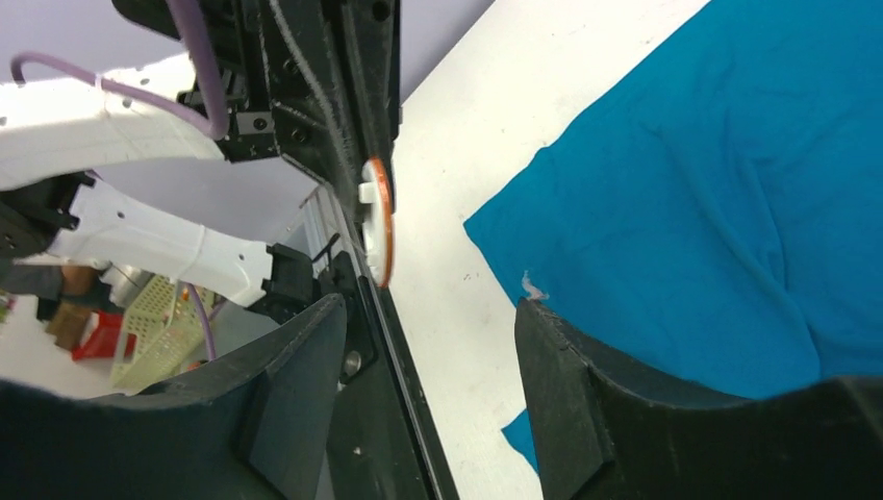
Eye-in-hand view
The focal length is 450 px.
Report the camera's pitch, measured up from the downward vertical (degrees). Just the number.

47

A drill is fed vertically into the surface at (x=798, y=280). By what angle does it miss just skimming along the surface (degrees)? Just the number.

87

